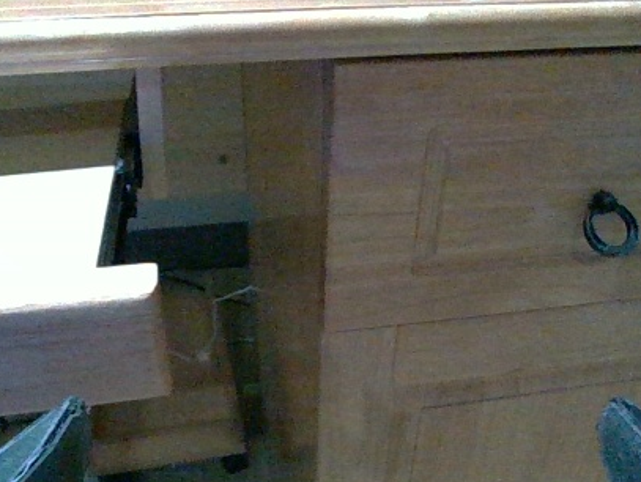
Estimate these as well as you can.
what is distance of the surface at [344, 172] to the camera
[cm] Tell me briefly. Answer: Looks like 40.3 cm.
From the viewpoint of this shot, is the cabinet door at pixel [507, 481] under 30 cm away? Answer: No.
Which object, the surface at [29, 232] or the surface at [414, 70], has more distance to the camera? Answer in a sentence. Answer: The farther one is the surface at [414, 70].
Tell me the distance from the viewpoint to the surface at [473, 260]. [cm] Answer in a sentence. Answer: Its depth is about 45.9 cm.
